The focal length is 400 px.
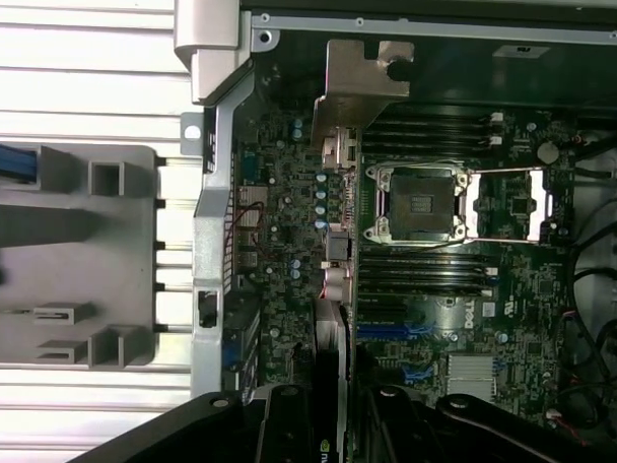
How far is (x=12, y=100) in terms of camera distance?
37.6cm

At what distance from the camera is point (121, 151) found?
0.371 metres

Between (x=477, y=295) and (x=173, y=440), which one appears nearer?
(x=173, y=440)

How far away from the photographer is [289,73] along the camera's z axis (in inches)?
11.59

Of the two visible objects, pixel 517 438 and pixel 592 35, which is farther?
pixel 592 35

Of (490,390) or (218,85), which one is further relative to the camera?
(490,390)

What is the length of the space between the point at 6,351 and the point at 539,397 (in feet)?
1.647

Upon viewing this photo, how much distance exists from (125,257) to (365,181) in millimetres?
233

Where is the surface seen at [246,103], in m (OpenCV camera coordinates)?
(-0.037, -0.076, 0.239)

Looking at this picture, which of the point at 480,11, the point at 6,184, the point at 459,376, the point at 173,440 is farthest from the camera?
the point at 459,376

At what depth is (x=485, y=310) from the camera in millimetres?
363

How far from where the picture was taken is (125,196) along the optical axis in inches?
13.28

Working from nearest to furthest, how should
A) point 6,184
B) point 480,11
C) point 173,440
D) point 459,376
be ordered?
point 173,440 → point 480,11 → point 6,184 → point 459,376

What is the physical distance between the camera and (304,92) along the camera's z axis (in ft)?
1.117

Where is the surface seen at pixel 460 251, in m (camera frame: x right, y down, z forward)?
(0.138, 0.018, 0.360)

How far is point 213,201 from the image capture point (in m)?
0.219

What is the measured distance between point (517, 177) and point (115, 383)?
42.4 cm

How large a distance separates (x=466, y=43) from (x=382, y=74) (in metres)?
0.143

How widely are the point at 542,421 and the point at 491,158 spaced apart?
251 mm

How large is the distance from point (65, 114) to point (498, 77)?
377mm

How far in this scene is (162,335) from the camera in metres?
0.380

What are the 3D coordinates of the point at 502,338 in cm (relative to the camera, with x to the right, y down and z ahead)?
(17.7, 9.7, 35.7)

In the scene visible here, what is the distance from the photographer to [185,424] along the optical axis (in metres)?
0.087
